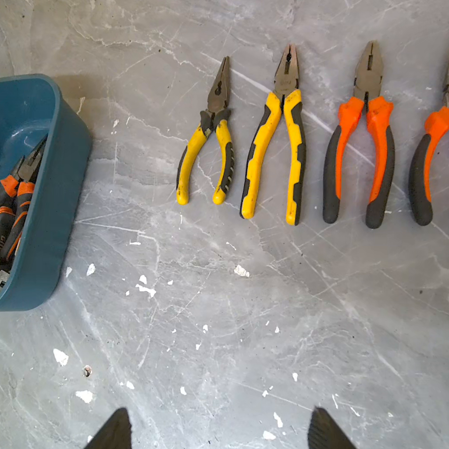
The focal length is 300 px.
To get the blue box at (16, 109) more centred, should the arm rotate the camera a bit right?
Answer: No
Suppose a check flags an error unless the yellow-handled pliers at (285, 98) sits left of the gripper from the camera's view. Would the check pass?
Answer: No
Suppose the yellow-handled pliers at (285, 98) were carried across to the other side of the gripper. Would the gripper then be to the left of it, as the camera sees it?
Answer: No
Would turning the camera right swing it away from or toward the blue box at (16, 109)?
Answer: Away from
